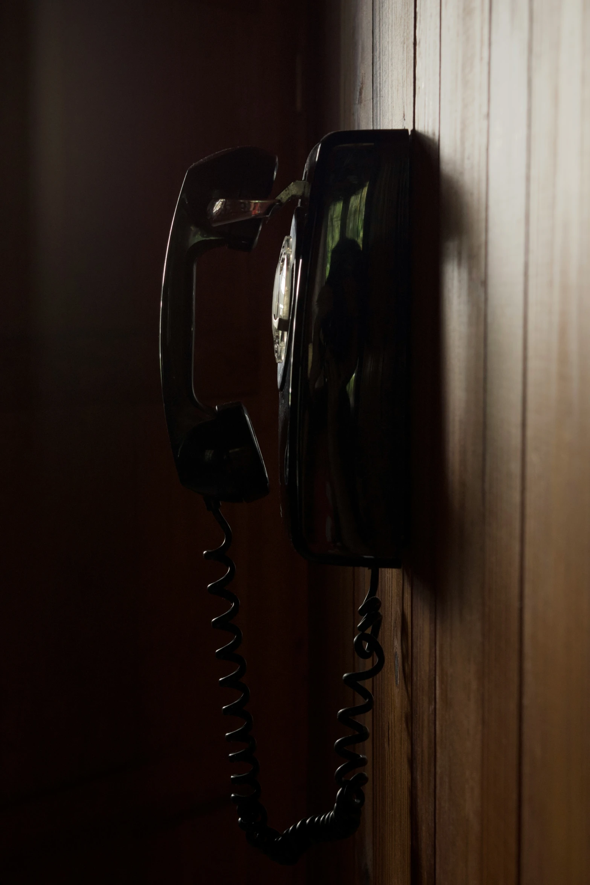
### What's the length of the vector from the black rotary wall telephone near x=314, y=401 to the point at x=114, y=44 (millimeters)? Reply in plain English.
~391 mm

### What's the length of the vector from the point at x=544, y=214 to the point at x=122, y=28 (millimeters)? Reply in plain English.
~478 mm

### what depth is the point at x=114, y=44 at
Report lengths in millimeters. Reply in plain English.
747 mm.

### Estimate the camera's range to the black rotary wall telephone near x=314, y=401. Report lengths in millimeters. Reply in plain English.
That's 505 mm.

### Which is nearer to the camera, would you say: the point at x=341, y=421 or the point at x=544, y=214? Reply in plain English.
The point at x=544, y=214.

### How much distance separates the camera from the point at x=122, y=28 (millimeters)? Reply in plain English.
Around 748 mm.

